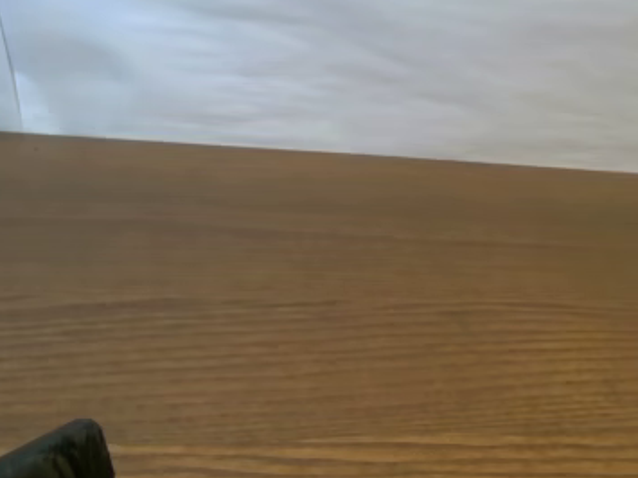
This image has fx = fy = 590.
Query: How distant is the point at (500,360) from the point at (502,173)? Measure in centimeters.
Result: They're about 30.9 centimeters apart.
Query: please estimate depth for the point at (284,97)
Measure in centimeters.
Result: The camera is 60.5 centimeters from the point at (284,97).
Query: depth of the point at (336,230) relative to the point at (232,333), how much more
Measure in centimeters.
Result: I'd say 12.0 centimeters.
